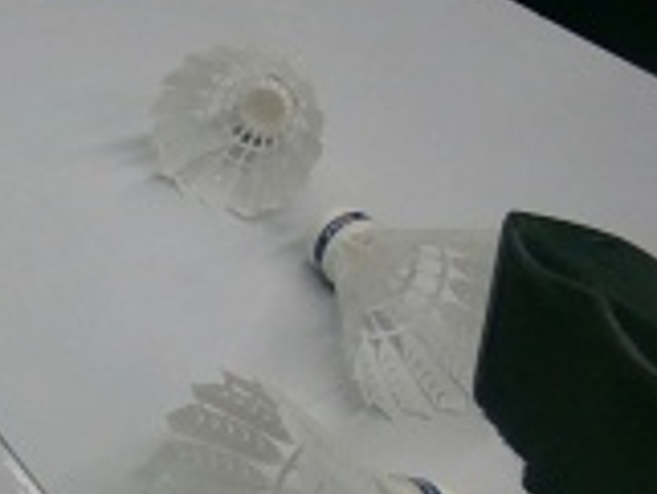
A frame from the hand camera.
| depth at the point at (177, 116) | 13.3 inches |
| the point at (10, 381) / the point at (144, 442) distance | 1.7 inches |
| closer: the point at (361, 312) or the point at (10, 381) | the point at (10, 381) |
